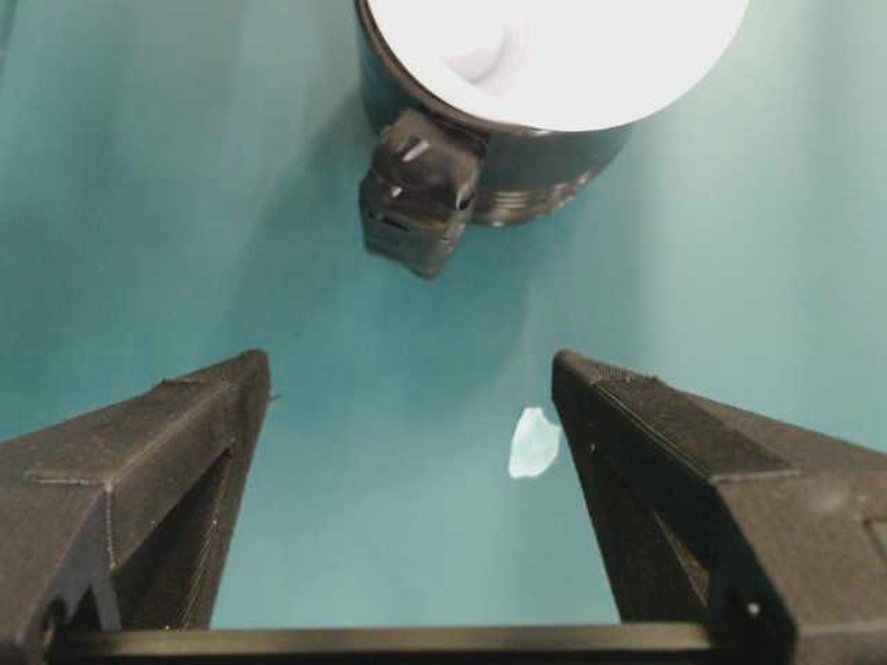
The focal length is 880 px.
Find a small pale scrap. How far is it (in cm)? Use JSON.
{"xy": [534, 442], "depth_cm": 23.2}
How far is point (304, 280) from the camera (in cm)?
24.0
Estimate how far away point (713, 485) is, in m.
0.10
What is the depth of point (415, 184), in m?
0.17
